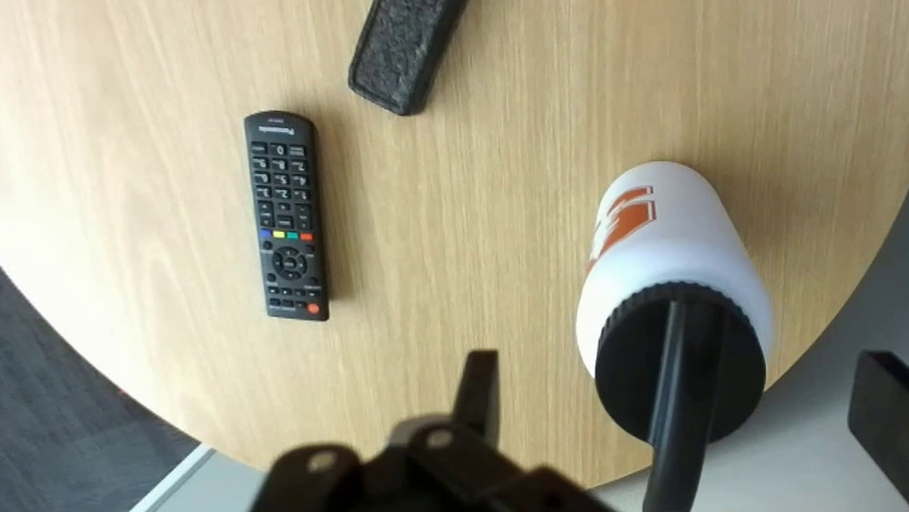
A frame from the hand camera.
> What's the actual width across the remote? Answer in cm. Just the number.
4.8
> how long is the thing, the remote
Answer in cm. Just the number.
15.4
